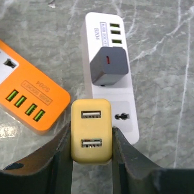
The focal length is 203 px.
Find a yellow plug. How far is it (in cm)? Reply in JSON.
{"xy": [92, 136], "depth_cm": 12.3}
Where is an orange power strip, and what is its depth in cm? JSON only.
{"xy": [16, 84], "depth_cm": 19.3}
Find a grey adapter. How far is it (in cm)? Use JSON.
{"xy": [109, 65], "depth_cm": 19.0}
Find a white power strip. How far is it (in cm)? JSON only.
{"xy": [116, 92], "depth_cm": 22.4}
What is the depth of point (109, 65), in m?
0.190
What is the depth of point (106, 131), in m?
0.124
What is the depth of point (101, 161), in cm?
12.3
